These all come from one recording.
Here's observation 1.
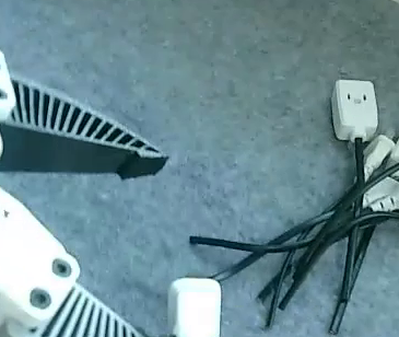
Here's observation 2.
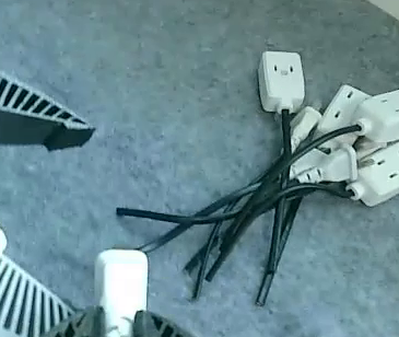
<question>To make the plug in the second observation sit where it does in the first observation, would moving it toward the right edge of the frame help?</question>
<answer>yes</answer>
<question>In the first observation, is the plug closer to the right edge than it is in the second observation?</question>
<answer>yes</answer>
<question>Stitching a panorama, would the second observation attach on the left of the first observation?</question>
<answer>no</answer>
